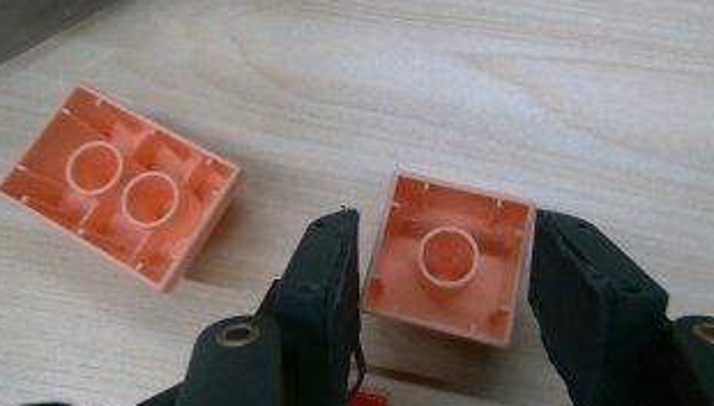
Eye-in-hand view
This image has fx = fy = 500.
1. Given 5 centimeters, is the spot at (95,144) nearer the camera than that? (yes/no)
no
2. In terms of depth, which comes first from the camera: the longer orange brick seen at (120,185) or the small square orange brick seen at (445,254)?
the small square orange brick
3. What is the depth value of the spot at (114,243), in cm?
12.1 centimeters
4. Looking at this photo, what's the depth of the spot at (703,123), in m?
0.131 meters
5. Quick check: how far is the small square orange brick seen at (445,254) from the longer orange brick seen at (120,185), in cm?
7.7 centimeters
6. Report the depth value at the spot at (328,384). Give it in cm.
7.3 centimeters
